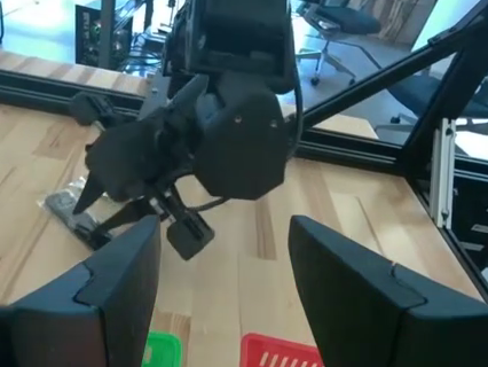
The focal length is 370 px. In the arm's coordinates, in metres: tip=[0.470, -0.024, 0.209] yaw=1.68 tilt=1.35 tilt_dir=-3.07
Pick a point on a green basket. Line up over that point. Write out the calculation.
Green basket: pixel (163, 352)
Spot straight below the gripper: below the image
Error right in the image: about -0.008 m
Error up in the image: about 0.058 m
Image right, in the arm's axes = (cos(yaw), sin(yaw)) = (cos(1.68), sin(1.68)) = (-0.109, 0.994)
Image up, in the arm's axes = (-sin(yaw), cos(yaw)) = (-0.994, -0.109)
Move = error right * image right + error up * image up = -0.008 * (-0.109, 0.994) + 0.058 * (-0.994, -0.109) = (-0.057, -0.014) m
Goal = tip + move = (0.470, -0.024) + (-0.057, -0.014) = (0.413, -0.038) m
Length of the move = sqrt((-0.057)^2 + (-0.014)^2) = 0.059 m
Lined up already (within 0.02 m)? 0.059 >= 0.02, so no
